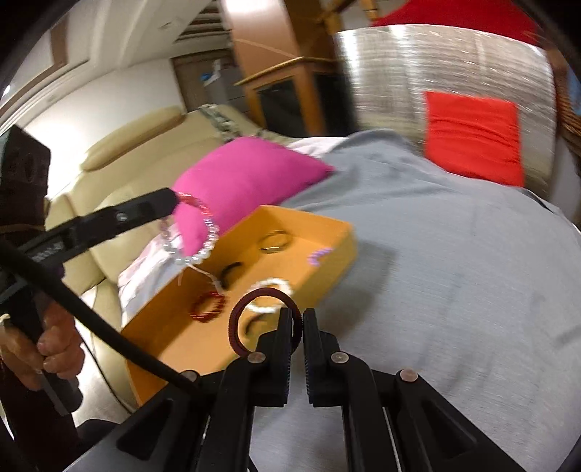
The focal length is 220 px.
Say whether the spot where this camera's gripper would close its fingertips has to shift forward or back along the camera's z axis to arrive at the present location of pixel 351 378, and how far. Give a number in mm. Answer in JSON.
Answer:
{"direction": "back", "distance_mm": 63}

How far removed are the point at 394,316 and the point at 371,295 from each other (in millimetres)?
46

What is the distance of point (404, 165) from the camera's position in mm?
521

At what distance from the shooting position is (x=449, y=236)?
322mm

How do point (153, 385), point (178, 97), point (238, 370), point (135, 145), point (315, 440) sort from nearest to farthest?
point (238, 370), point (315, 440), point (153, 385), point (135, 145), point (178, 97)

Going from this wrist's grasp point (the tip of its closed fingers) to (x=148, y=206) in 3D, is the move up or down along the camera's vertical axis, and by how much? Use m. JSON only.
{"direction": "up", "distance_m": 0.067}

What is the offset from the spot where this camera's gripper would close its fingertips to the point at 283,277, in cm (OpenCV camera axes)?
(-1.8, -0.3, 21.8)

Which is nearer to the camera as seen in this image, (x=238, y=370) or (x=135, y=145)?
(x=238, y=370)

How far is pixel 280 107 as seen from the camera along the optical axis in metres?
0.921

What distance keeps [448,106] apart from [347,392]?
0.972 meters

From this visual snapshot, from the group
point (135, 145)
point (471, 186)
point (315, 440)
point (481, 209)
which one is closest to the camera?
point (315, 440)

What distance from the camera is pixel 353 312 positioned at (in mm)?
273

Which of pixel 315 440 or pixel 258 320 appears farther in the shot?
pixel 258 320

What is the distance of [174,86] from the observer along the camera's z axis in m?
2.912

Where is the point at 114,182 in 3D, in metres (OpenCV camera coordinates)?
(-0.661, -0.272, 0.595)

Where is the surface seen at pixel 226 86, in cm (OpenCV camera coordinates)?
(-125.9, -313.7, 313.3)

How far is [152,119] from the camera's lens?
25.73 inches

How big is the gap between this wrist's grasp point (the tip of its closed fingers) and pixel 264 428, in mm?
162

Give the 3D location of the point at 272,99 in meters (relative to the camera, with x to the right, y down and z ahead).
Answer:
(-0.108, -0.773, 0.910)

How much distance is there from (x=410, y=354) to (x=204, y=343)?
0.886ft

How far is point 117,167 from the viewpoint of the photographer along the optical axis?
60.4cm

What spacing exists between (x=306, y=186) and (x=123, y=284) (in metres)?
0.609

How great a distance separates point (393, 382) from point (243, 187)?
0.466m

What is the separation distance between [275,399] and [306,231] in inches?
13.23

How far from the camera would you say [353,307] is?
280mm

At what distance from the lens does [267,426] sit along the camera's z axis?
18.6cm

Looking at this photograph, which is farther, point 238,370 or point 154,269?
point 154,269
